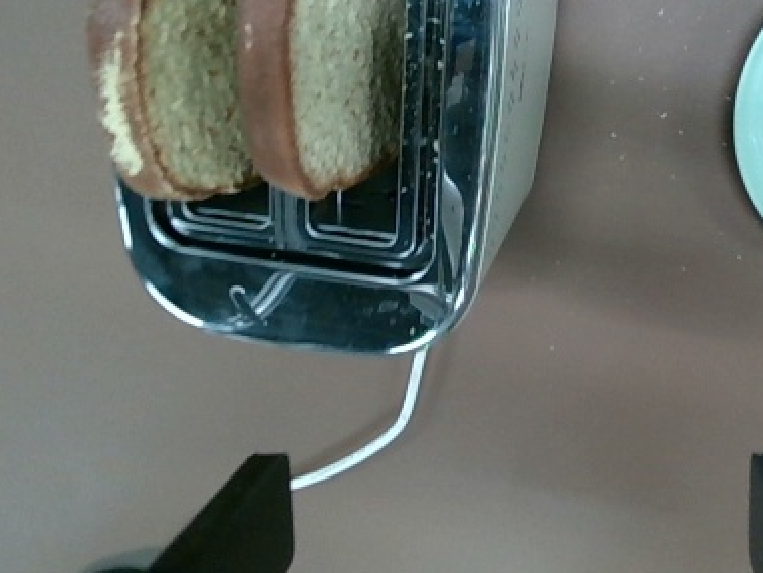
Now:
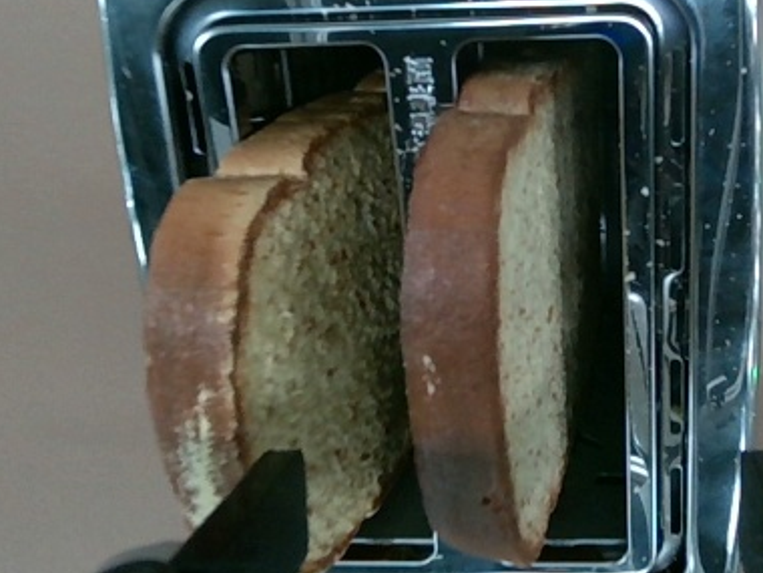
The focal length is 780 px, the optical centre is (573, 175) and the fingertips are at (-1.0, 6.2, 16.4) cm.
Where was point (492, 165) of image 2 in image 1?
out of view
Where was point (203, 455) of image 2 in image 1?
[114, 73]
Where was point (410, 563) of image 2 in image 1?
[253, 227]
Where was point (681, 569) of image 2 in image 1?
[428, 260]
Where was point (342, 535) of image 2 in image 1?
[205, 185]
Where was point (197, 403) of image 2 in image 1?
[114, 39]
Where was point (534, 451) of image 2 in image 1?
[323, 126]
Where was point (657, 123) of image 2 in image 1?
out of view
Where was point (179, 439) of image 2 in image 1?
[101, 62]
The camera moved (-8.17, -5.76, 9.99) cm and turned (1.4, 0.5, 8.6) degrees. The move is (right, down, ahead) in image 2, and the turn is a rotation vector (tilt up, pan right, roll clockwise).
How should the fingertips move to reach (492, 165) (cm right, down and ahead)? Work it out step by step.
In image 1: out of view, so can't triangulate
Depth by eye ≈ 14.8 cm
Right of the camera = (x - centre x) × depth / focal length = (492 - 573) × 14.8 / 780 = -1.5 cm
Down from the camera = (y - centre y) × depth / focal length = (165 - 175) × 14.8 / 780 = -0.2 cm
From the fingertips = (right, down, depth) - fingertips = (-1.5, -0.2, 14.8) - (-1.0, 6.2, 16.4) = (-0.5, -6.4, -1.6) cm
Would the fingertips close on that exact spot? no
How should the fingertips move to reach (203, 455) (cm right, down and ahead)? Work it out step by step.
In image 1: (114, 73)
Lens distortion: small
With the camera's turn undone = (114, 73) rotated by (-1.4, -0.5, -8.6) degrees = (97, 162)
Disparity in y = 162 - 455 = -293 px
Pixels from centre = 162 - 175 = -13 px
Depth = (focal length × move down - pixels from centre × move ahead) / disparity = (780 × (-5.76) - (-13) × 9.99) / (-293) = (-4492.8 - (-129.87)) / (-293) = -4362.93 / (-293) = 14.9 cm
Right of the camera = (x - centre x) × depth / focal length = (203 - 573) × 14.9 / 780 = -7.1 cm
Down from the camera = (y - centre y) × depth / focal length = (455 - 175) × 14.9 / 780 = 5.3 cm
From the fingertips = (right, down, depth) - fingertips = (-7.1, 5.3, 14.9) - (-1.0, 6.2, 16.4) = (-6.1, -0.9, -1.5) cm
Would the fingertips close on that exact spot? no
